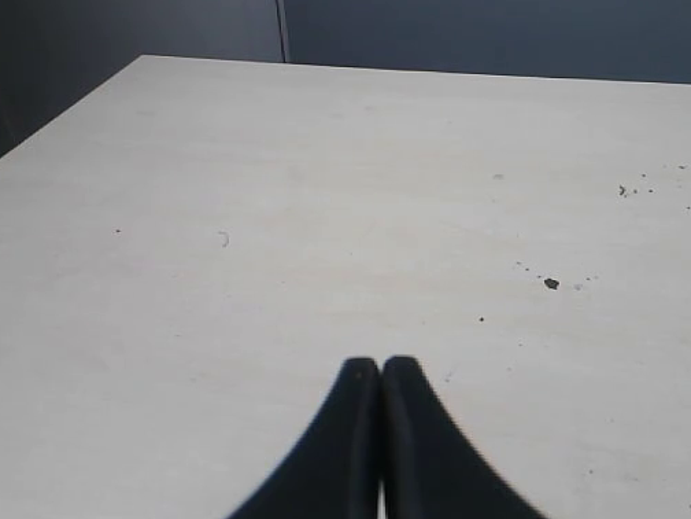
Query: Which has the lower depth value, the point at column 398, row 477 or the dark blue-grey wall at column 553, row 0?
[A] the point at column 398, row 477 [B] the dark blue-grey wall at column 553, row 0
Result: A
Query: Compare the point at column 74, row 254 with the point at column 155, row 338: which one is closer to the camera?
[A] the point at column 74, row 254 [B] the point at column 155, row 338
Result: B
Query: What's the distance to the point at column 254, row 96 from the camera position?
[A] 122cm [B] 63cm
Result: B
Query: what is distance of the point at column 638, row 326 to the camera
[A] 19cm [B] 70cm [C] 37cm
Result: C
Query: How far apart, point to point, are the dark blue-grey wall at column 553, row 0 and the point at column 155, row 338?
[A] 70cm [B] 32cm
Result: A
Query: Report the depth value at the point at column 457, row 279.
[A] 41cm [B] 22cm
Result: A
